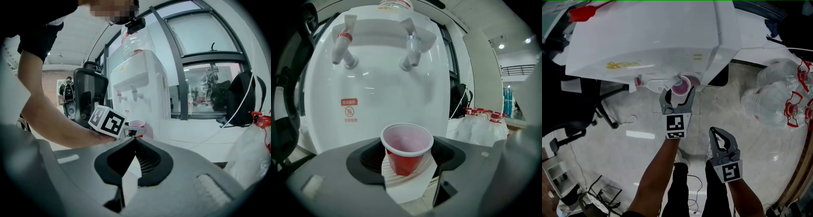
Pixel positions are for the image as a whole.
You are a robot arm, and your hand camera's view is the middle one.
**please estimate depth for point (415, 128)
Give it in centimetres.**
10.1 centimetres.

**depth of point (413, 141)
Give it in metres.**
0.101 metres.

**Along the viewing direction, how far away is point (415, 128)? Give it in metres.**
0.101 metres.

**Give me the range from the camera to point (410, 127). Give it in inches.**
4.0 inches.

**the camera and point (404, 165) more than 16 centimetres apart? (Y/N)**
N.

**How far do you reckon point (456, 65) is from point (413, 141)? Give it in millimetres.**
1405 millimetres.

